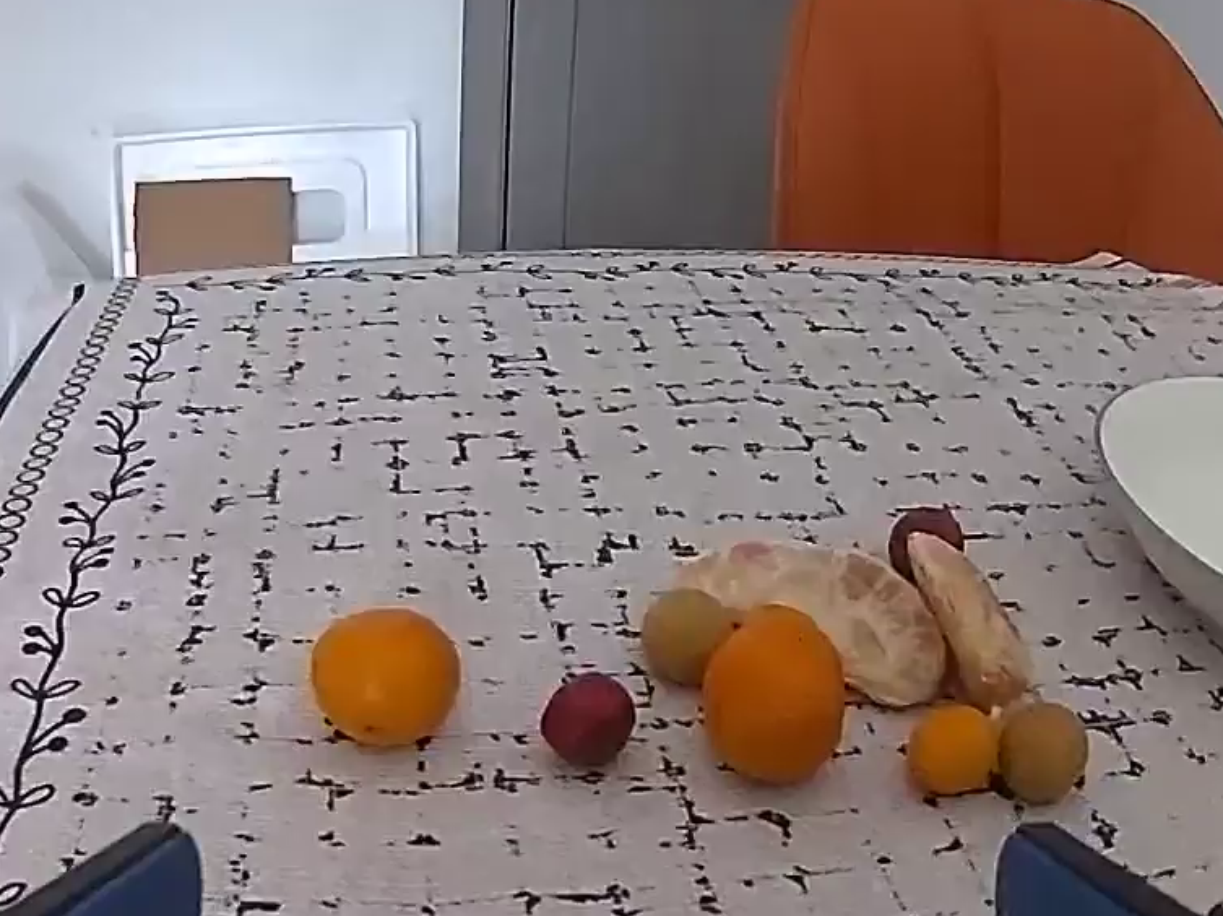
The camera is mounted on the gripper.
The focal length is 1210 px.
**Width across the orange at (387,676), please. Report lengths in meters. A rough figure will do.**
0.04m

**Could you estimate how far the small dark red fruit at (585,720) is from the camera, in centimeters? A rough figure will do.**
30cm

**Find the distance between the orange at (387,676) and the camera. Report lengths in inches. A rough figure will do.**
12in

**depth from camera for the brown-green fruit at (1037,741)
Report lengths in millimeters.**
300mm

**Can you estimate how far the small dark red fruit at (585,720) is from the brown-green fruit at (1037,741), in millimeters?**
118mm

